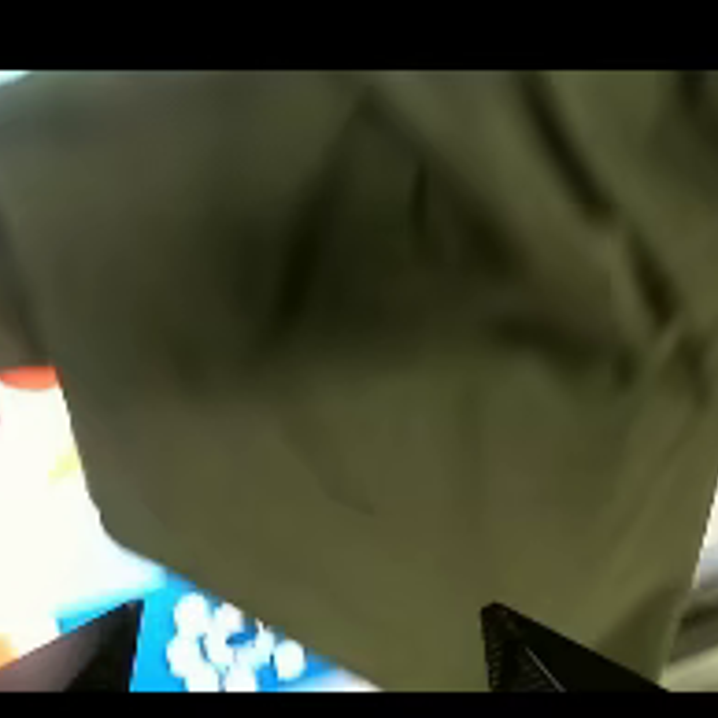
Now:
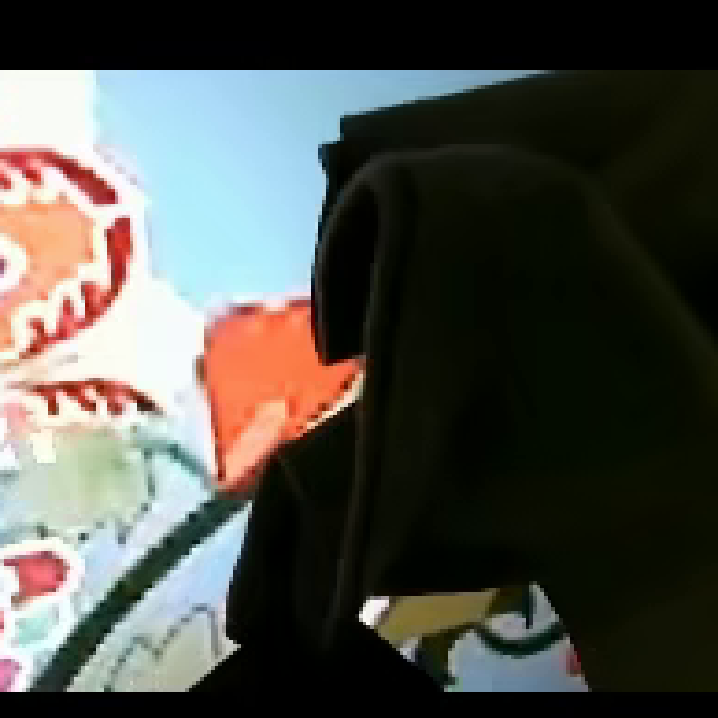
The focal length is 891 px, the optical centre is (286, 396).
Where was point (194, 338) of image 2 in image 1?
out of view
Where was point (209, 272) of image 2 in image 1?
out of view
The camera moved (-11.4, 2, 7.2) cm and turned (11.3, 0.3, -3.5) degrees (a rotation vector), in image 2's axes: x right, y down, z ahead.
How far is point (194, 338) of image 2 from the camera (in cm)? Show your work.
Same point in image 1: out of view, so can't triangulate
Depth by eye: about 20.4 cm
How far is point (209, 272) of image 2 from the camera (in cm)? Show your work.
Same point in image 1: out of view, so can't triangulate
Depth by eye: about 20.2 cm
